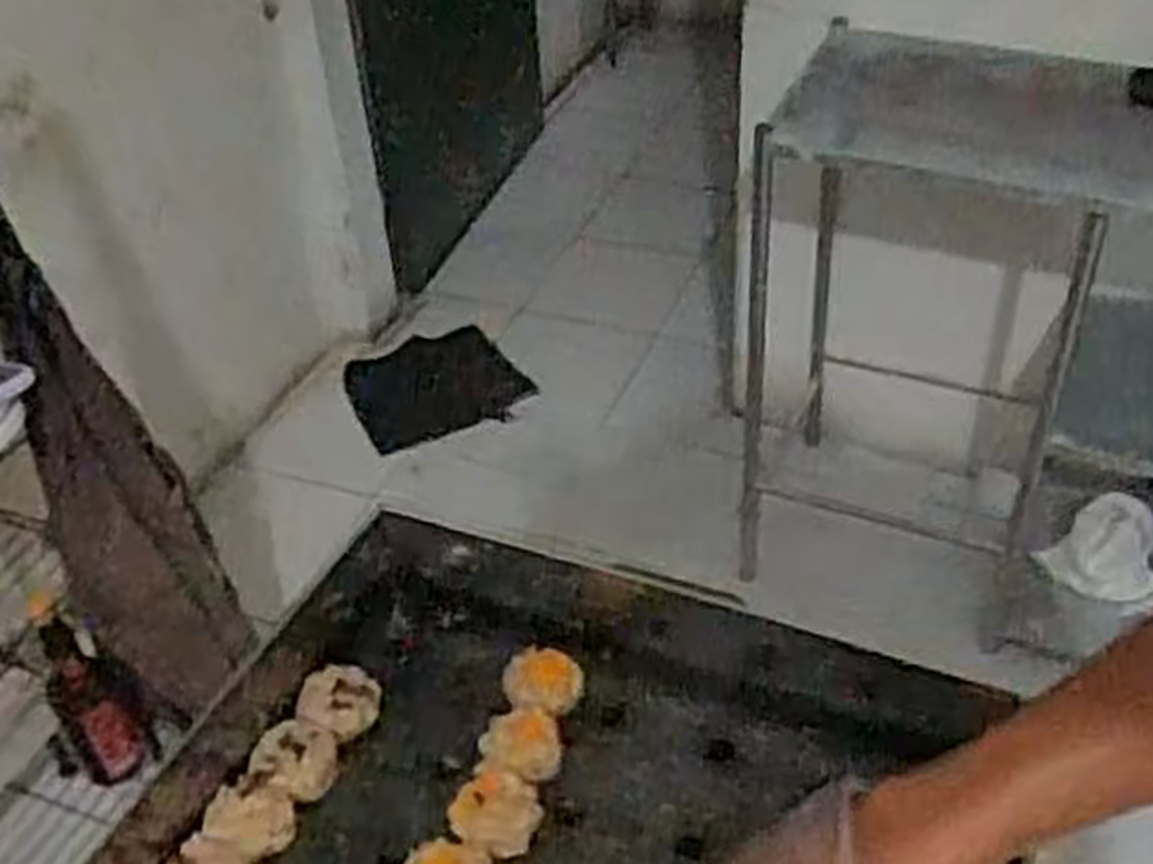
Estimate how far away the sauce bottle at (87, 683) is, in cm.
143.1
